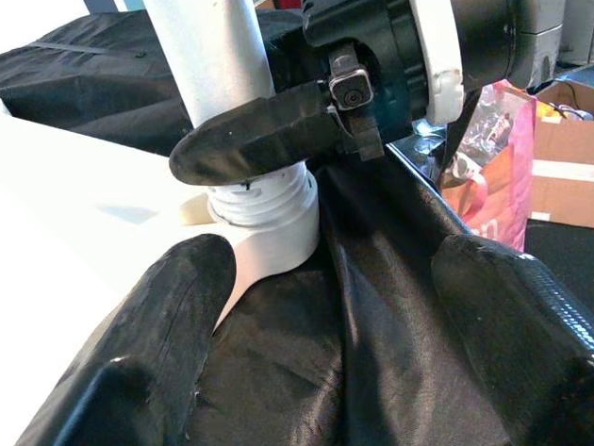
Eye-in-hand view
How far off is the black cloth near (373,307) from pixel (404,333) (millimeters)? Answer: 15 millimeters.
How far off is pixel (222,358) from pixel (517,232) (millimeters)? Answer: 744 millimeters.
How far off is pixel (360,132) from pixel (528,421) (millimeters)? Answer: 84 millimeters.
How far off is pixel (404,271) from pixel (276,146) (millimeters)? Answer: 72 millimeters.
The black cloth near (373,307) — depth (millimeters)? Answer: 143 millimeters.
